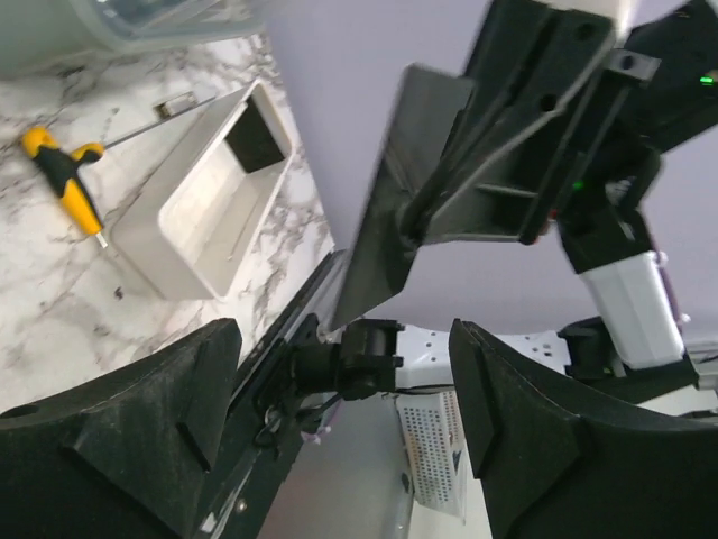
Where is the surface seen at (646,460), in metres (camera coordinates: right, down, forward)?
(0.031, 0.020, 0.048)

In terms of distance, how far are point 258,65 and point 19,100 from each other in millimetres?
383

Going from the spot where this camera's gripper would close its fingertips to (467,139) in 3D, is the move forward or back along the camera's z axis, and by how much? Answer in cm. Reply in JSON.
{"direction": "forward", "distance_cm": 2.8}

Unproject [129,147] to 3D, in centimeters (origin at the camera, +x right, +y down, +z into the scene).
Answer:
(-20.3, -11.1, 37.9)

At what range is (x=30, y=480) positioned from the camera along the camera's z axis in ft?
0.19

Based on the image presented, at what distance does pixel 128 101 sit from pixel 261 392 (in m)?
0.32

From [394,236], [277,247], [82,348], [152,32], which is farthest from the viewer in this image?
[277,247]

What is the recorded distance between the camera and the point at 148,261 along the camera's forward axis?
0.35m

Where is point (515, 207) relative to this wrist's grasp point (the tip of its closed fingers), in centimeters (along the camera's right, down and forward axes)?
(8.0, -5.1, 6.2)

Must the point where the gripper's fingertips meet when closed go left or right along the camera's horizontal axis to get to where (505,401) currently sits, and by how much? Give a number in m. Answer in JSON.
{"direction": "right", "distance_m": 0.038}

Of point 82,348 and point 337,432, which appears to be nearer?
point 82,348

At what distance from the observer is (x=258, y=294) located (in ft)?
1.76

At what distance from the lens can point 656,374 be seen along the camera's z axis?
401mm

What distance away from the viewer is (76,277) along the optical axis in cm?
31.5

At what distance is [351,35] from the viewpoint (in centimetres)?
65.9

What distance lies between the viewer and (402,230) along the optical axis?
16.8 cm

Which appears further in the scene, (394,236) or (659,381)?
(659,381)

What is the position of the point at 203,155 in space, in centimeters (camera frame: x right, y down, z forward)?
(-13.8, -10.3, 37.9)

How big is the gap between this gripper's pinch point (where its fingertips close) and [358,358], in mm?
366

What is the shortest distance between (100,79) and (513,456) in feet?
1.37

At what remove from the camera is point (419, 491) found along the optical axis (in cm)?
100.6

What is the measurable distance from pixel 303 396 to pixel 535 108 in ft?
1.55

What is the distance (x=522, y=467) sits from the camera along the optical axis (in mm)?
85

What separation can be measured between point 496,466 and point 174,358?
0.08m

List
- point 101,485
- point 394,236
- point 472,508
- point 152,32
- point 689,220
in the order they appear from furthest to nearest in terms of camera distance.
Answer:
point 472,508 → point 689,220 → point 152,32 → point 394,236 → point 101,485

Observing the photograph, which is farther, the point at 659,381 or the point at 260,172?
the point at 260,172
